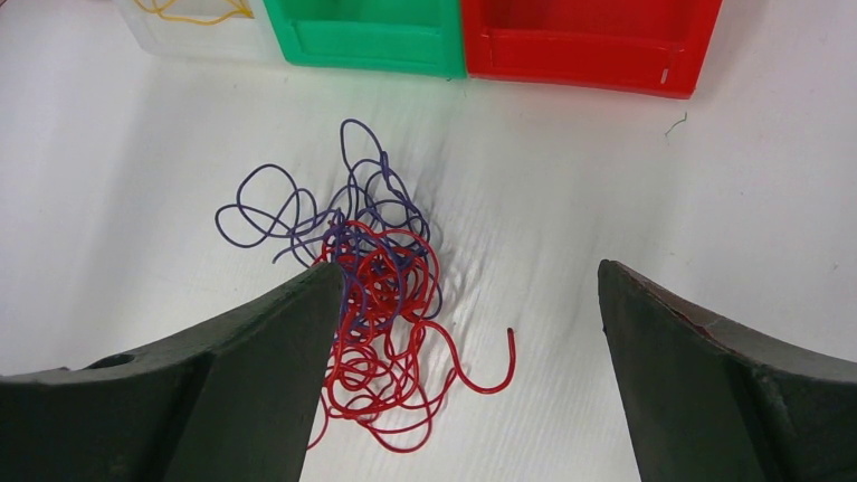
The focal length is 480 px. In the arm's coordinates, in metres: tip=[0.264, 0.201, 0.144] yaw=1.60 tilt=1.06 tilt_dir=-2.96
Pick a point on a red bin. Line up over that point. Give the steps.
Red bin: pixel (590, 15)
Going straight down, the gripper lands at: (530, 278)
Error right in the picture ≈ 0.040 m
Error up in the picture ≈ 0.155 m
Picture right, in the arm's axes = (cos(yaw), sin(yaw)) = (cos(1.60), sin(1.60)) = (-0.029, 1.000)
Picture up, in the arm's axes = (-sin(yaw), cos(yaw)) = (-1.000, -0.029)
Move = error right * picture right + error up * picture up = 0.040 * (-0.029, 1.000) + 0.155 * (-1.000, -0.029) = (-0.156, 0.036) m
Goal = tip + move = (0.264, 0.201) + (-0.156, 0.036) = (0.108, 0.237) m
Distance to move = sqrt((-0.156)^2 + 0.036^2) = 0.160 m
Lined up before moving (within 0.02 m)? 0.160 >= 0.02, so no
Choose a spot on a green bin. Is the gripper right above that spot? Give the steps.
Green bin: pixel (360, 0)
Going straight down, the gripper lands at: (530, 278)
Error right in the picture ≈ -0.112 m
Error up in the picture ≈ 0.188 m
Picture right, in the arm's axes = (cos(yaw), sin(yaw)) = (cos(1.60), sin(1.60)) = (-0.029, 1.000)
Picture up, in the arm's axes = (-sin(yaw), cos(yaw)) = (-1.000, -0.029)
Move = error right * picture right + error up * picture up = -0.112 * (-0.029, 1.000) + 0.188 * (-1.000, -0.029) = (-0.185, -0.117) m
Goal = tip + move = (0.264, 0.201) + (-0.185, -0.117) = (0.079, 0.084) m
Distance to move = sqrt((-0.185)^2 + (-0.117)^2) = 0.219 m
Lined up (within 0.02 m)? 0.219 >= 0.02, so no
